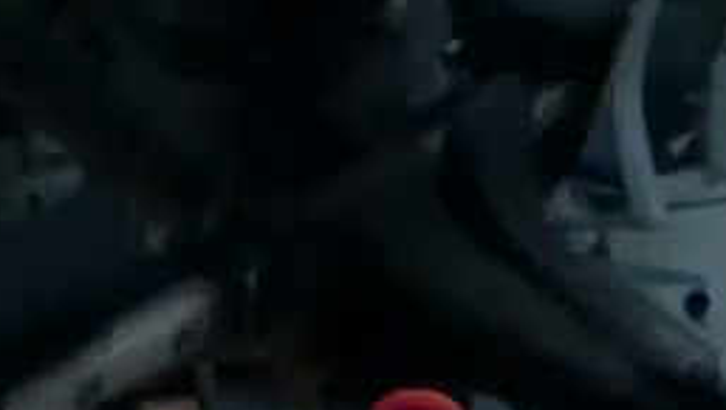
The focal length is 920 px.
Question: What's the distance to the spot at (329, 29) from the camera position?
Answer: Around 19.1 centimetres

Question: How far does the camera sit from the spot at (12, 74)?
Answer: Around 21.4 centimetres

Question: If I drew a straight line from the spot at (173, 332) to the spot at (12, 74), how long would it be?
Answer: Around 9.0 centimetres

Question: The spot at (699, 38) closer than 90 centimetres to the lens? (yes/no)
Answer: No

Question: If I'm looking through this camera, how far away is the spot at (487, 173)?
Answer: Around 18.0 centimetres

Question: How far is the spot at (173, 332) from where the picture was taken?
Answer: Around 15.8 centimetres

